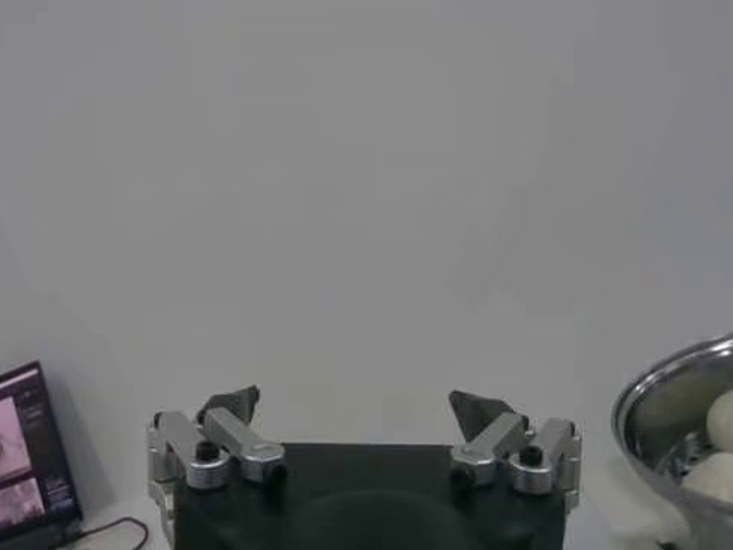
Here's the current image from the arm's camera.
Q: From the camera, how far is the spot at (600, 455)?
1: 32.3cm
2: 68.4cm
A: 2
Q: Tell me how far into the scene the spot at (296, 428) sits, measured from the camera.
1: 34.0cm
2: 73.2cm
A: 2
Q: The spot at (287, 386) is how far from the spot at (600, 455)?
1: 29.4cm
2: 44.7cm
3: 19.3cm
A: 2
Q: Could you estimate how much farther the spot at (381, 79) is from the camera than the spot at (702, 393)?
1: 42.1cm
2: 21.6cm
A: 2
